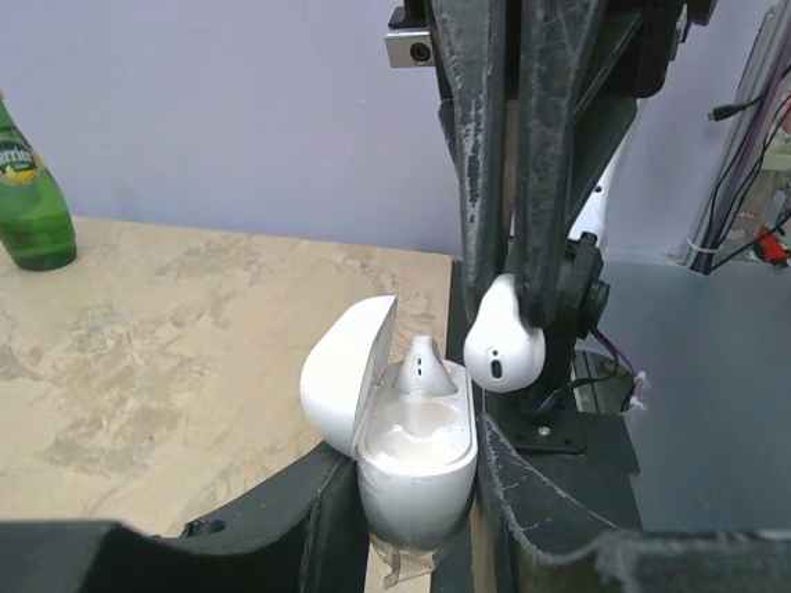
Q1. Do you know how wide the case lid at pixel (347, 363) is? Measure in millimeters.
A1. 15

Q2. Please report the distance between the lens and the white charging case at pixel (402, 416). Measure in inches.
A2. 4.3

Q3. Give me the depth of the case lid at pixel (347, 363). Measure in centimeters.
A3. 10.5

